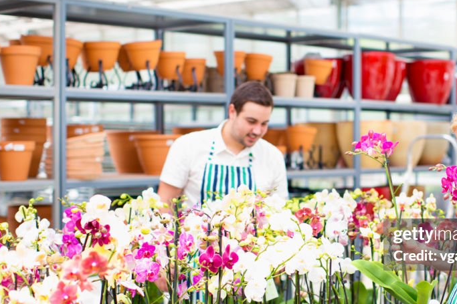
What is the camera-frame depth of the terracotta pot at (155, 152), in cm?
372.9
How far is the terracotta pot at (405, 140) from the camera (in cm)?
491.0
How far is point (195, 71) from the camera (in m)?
3.930
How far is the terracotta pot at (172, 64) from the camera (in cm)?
382.6
